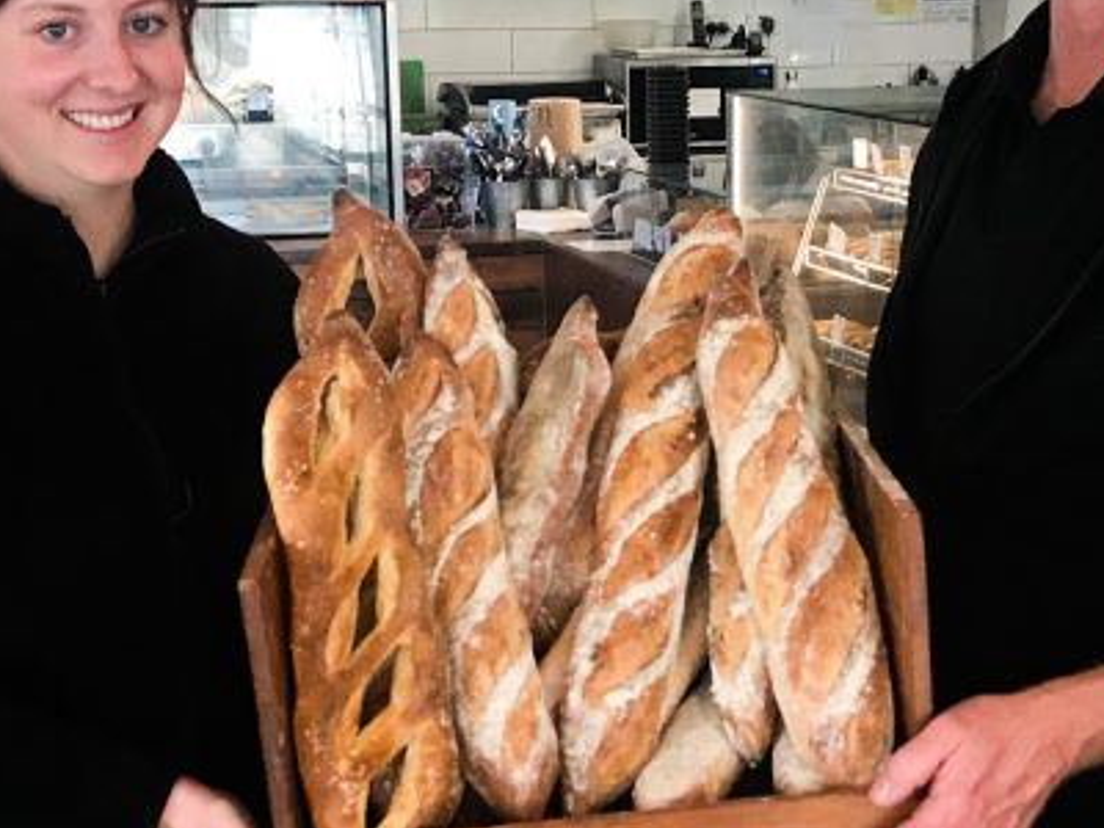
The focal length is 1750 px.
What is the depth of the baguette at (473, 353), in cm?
108.5
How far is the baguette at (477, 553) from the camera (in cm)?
95.6
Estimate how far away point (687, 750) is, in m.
0.959
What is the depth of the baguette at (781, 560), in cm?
95.8
